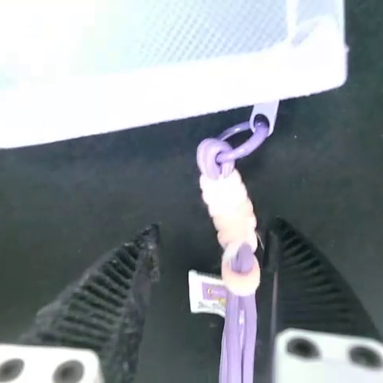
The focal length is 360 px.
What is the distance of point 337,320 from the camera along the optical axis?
3.46 inches

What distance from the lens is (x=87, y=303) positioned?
9.3cm

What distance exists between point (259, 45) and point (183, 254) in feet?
0.290

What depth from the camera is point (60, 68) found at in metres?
0.120

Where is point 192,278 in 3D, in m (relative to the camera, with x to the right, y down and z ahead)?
(0.001, 0.039, 0.164)

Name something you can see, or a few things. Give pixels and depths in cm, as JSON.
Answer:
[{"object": "pouch", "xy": [141, 65], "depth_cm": 12.1}]

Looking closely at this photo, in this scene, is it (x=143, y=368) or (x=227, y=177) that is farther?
(x=143, y=368)

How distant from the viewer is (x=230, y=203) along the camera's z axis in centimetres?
13.3

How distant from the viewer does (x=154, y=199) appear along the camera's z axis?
0.473ft

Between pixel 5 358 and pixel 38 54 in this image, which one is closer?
pixel 5 358

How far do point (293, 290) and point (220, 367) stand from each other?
0.380 feet

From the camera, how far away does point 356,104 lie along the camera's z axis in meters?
0.132

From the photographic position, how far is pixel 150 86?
0.407ft

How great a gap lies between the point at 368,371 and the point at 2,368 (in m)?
0.074

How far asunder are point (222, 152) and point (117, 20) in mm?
54

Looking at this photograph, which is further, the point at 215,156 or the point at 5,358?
the point at 215,156

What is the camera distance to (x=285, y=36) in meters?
0.120

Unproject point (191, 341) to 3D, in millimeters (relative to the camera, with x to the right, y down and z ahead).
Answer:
(0, 75, 183)
